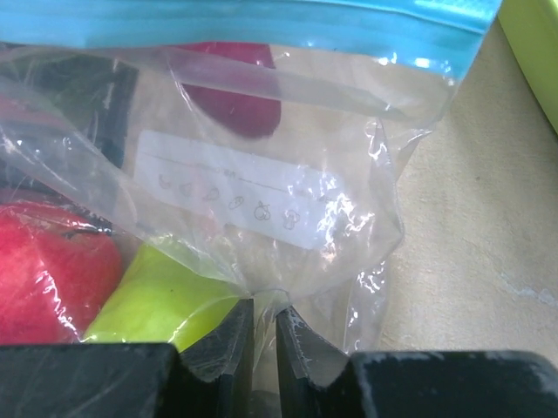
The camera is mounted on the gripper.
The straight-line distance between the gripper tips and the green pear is 0.042 m.
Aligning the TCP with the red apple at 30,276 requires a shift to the left.
